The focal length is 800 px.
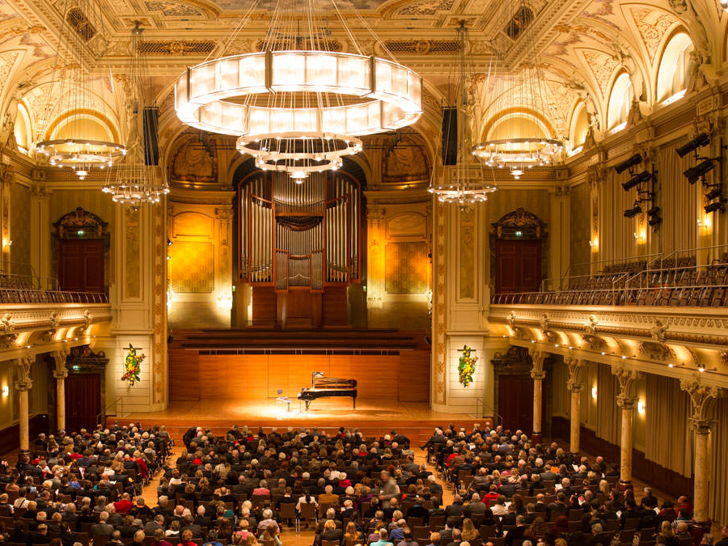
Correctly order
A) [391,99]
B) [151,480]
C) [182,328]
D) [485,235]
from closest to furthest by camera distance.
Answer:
[391,99] → [151,480] → [485,235] → [182,328]

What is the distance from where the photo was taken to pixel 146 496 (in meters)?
17.2

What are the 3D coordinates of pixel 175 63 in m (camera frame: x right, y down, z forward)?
(-5.51, -6.13, 23.01)

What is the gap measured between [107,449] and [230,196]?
1551 cm

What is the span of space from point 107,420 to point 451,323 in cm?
1139

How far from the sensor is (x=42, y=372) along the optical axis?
80.6ft

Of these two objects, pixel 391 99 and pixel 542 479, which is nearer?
pixel 391 99

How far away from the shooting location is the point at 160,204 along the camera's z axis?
26.1m

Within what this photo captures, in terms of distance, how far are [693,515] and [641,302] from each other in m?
3.92

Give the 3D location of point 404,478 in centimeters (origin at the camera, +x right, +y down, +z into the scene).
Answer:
(76, 399, 1568)

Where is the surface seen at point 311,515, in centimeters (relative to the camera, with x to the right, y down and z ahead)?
(-96, 432, 1423)

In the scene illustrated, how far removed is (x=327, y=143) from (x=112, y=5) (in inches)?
285

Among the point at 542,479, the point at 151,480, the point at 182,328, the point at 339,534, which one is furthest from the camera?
the point at 182,328

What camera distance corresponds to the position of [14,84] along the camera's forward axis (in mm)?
22017

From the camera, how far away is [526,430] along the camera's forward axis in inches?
1037

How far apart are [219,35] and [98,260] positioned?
8428 mm

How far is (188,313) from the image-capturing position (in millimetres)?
31394

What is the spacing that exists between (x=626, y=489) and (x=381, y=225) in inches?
713

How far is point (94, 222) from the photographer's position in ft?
82.8

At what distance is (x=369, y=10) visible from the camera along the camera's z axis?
21148 mm

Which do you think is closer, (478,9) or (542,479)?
(542,479)

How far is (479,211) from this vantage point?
2635 centimetres

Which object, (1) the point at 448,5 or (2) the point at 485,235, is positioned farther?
(2) the point at 485,235
